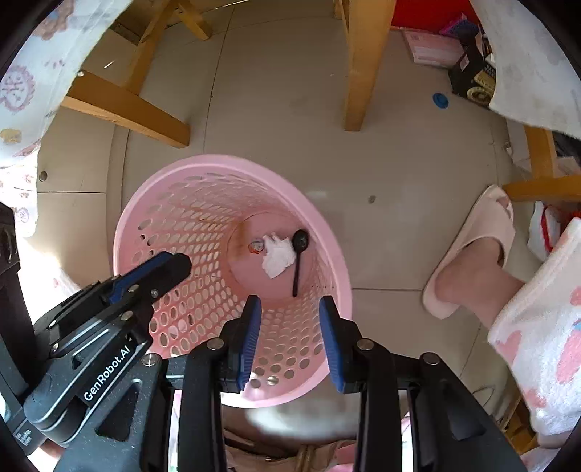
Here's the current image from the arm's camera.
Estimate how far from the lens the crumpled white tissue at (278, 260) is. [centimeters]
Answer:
about 36.7cm
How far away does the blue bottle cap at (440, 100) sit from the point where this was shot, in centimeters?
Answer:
about 28.6cm
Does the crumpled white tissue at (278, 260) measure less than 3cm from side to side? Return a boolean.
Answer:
false
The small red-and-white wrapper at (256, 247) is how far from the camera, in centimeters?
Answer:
about 37.1cm
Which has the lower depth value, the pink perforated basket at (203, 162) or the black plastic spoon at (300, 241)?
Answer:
the pink perforated basket
